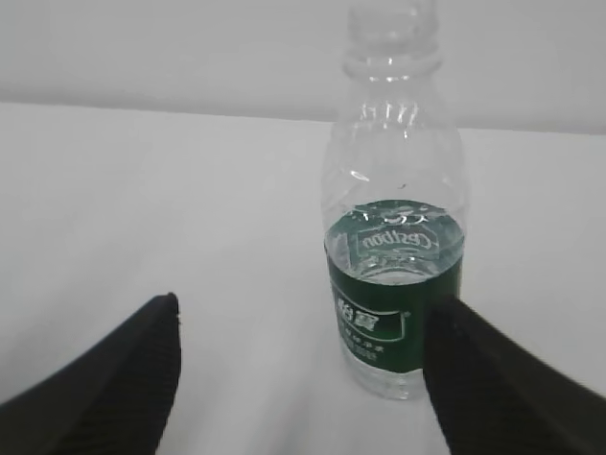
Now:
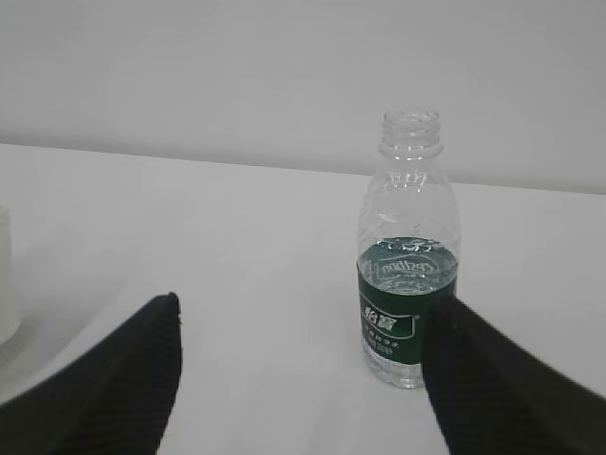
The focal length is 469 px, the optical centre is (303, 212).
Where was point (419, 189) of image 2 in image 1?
[406, 130]
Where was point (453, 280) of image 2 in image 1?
[458, 260]
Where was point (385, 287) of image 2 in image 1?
[364, 273]
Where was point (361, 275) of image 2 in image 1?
[330, 259]
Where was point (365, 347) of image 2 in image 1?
[344, 348]
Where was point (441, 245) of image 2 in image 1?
[440, 213]
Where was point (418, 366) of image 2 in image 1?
[415, 373]
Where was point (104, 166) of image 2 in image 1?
[50, 123]
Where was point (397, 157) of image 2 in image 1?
[372, 78]
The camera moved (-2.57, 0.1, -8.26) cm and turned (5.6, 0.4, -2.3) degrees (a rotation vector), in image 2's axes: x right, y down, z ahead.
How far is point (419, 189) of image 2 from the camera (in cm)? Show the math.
Match in image 1: (406, 130)
Lens distortion: small
Without the rotation = (406, 130) rotated by (-5.6, -0.4, 2.3) degrees = (404, 181)
Parallax in x = 404 - 419 = -15 px
Pixels from centre = 404 - 303 = 101 px
Depth = (focal length · move right - pixels from centre · move ahead) / parallax = (469 · (-2.57) - 101 · (-8.26)) / (-15) = (-1205.33 - (-834.26)) / (-15) = -371.07 / (-15) = 24.7 cm
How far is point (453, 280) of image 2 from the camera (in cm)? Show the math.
Match in image 1: (458, 260)
Lens distortion: small
Without the rotation = (458, 260) rotated by (-5.6, -0.4, 2.3) degrees = (454, 313)
Parallax in y = 313 - 280 = 33 px
Pixels from centre = 313 - 212 = 101 px
Depth = (focal length · move down - pixels from centre · move ahead) / parallax = (469 · 0.1 - 101 · (-8.26)) / 33 = (46.9 - (-834.26)) / 33 = 881.16 / 33 = 26.7 cm
